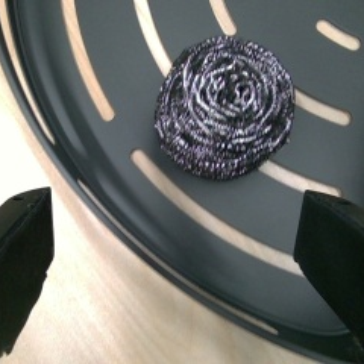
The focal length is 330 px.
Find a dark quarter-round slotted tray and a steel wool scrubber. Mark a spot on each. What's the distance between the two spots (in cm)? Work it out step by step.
Dark quarter-round slotted tray: at (109, 69), depth ≈ 17.8 cm
Steel wool scrubber: at (228, 106), depth ≈ 13.4 cm
Gap across the image ≈ 6.1 cm
Depth gap = 17.8 - 13.4 = 4.4 cm
Total distance = √(gap across the image² + depth gap²) = √(6.1² + 4.4²) = 7.5 cm
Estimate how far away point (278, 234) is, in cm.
16.6
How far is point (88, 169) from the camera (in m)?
0.173
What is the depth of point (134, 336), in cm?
16.8
